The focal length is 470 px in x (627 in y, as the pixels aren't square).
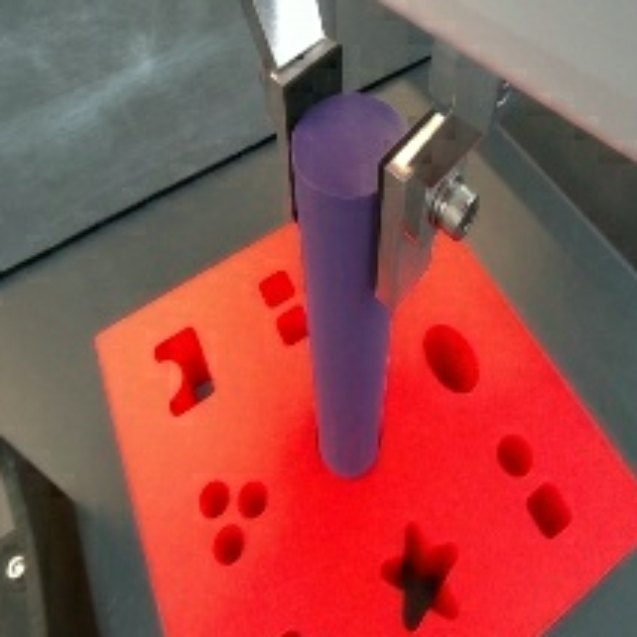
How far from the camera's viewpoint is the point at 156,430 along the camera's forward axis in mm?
258

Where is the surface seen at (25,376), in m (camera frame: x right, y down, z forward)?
(-0.214, 0.032, 0.340)

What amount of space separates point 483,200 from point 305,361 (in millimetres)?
207

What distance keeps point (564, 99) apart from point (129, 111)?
0.404 m

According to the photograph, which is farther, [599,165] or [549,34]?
[599,165]

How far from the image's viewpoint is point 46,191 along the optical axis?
38.9 centimetres

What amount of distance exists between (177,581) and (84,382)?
0.532 feet

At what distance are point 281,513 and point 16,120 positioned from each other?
33.1 cm

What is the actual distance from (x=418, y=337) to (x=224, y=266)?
130 millimetres

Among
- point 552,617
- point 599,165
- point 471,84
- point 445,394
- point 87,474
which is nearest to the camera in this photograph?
point 471,84

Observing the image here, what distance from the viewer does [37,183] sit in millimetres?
387

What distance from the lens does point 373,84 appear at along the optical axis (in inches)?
18.59

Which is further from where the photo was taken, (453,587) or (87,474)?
(87,474)

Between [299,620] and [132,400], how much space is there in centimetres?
13.2

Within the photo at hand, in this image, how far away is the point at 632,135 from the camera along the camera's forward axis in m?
0.065

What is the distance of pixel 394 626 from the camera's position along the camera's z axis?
20.8 cm

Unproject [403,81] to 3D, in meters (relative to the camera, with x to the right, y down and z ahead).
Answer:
(0.086, -0.179, 0.468)

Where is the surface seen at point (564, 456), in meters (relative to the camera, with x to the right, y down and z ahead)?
(0.128, 0.054, 0.237)

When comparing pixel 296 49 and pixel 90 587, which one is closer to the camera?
pixel 296 49

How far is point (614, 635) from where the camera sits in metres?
0.242

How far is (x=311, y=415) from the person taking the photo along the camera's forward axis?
10.11 inches

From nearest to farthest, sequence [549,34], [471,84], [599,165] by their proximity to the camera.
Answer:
1. [549,34]
2. [471,84]
3. [599,165]

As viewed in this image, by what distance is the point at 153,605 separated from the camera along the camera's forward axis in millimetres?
265
